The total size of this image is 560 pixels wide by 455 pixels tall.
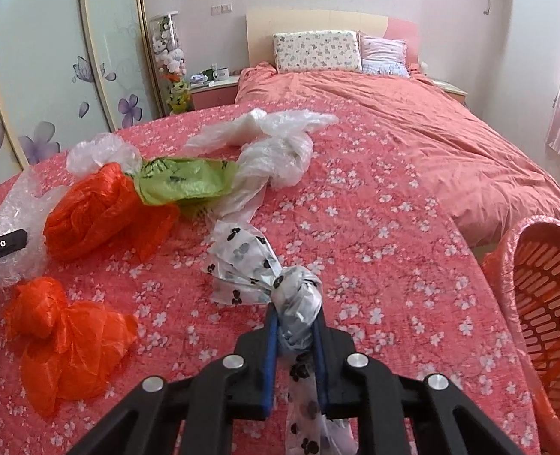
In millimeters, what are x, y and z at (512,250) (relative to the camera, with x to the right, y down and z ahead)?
(212, 16, 170)

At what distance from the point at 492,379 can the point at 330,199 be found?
0.593ft

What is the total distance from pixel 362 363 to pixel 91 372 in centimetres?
14.5

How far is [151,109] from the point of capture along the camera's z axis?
6.487 ft

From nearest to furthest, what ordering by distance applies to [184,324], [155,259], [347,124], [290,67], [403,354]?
[403,354] → [184,324] → [155,259] → [347,124] → [290,67]

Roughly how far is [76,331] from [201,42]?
2.431 m

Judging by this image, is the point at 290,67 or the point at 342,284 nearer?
the point at 342,284

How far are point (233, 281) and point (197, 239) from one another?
0.213ft

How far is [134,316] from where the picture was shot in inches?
5.34

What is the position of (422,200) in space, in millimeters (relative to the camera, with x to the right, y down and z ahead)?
(126, -27, 211)

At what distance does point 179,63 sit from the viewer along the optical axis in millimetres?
1783

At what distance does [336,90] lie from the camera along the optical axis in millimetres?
1343

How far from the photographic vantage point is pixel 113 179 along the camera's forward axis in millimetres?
179

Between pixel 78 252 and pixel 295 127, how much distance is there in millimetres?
216

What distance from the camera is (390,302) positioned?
14.2 centimetres

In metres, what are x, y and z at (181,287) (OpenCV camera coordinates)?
(-0.064, 0.038, 0.160)

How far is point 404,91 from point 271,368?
1.813 metres

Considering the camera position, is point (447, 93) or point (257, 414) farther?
point (447, 93)

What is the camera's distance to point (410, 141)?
85.5 centimetres

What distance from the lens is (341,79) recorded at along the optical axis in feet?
5.172

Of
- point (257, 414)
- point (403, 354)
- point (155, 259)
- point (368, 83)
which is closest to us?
point (257, 414)

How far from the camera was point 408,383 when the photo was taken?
2.46 inches
